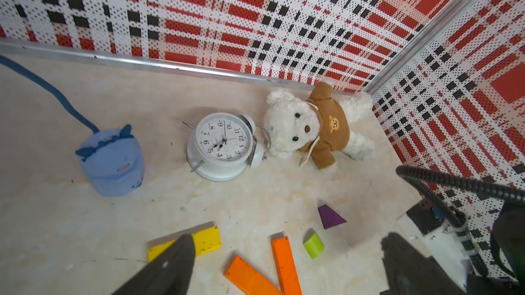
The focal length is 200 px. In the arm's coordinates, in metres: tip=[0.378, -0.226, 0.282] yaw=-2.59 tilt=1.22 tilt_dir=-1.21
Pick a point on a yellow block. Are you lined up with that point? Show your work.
Yellow block: at (207, 238)
Where the gripper would land if it went straight down: (200, 290)
Offset right in the image: about -0.008 m (measured in the arm's xy plane; from this camera angle, the point appears right of the landing spot)
Offset up in the image: about 0.057 m
Image right, in the arm's axes = (cos(yaw), sin(yaw)) = (cos(-2.59), sin(-2.59)) = (-0.852, -0.524)
Image up, in the arm's axes = (-sin(yaw), cos(yaw)) = (0.524, -0.852)
Move = offset right * image right + offset up * image up = -0.008 * (-0.852, -0.524) + 0.057 * (0.524, -0.852) = (0.037, -0.044) m
New position = tip + move = (0.378, -0.226) + (0.037, -0.044) = (0.415, -0.270) m
Length of the move = sqrt(0.037^2 + (-0.044)^2) = 0.057 m
Lined up (within 0.02 m)? 0.057 >= 0.02, so no
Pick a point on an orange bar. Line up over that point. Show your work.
Orange bar: at (248, 280)
Where the gripper would land if it went straight down: (200, 290)
Offset right in the image: about 0.063 m
Offset up in the image: about 0.011 m
Image right, in the arm's axes = (cos(yaw), sin(yaw)) = (cos(-2.59), sin(-2.59)) = (-0.852, -0.524)
Image up, in the arm's axes = (-sin(yaw), cos(yaw)) = (0.524, -0.852)
Move = offset right * image right + offset up * image up = 0.063 * (-0.852, -0.524) + 0.011 * (0.524, -0.852) = (-0.048, -0.042) m
New position = tip + move = (0.378, -0.226) + (-0.048, -0.042) = (0.330, -0.268) m
Length of the move = sqrt((-0.048)^2 + (-0.042)^2) = 0.064 m
Lined up already (within 0.02 m)? 0.064 >= 0.02, so no
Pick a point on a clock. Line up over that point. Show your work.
Clock: at (223, 147)
Where the gripper would land if it went straight down: (200, 290)
Offset right in the image: about -0.019 m (measured in the arm's xy plane; from this camera angle, the point appears right of the landing spot)
Offset up in the image: about 0.184 m
Image right, in the arm's axes = (cos(yaw), sin(yaw)) = (cos(-2.59), sin(-2.59)) = (-0.852, -0.524)
Image up, in the arm's axes = (-sin(yaw), cos(yaw)) = (0.524, -0.852)
Move = offset right * image right + offset up * image up = -0.019 * (-0.852, -0.524) + 0.184 * (0.524, -0.852) = (0.113, -0.147) m
New position = tip + move = (0.378, -0.226) + (0.113, -0.147) = (0.491, -0.373) m
Length of the move = sqrt(0.113^2 + (-0.147)^2) = 0.185 m
Lined up already (within 0.02 m)? 0.185 >= 0.02, so no
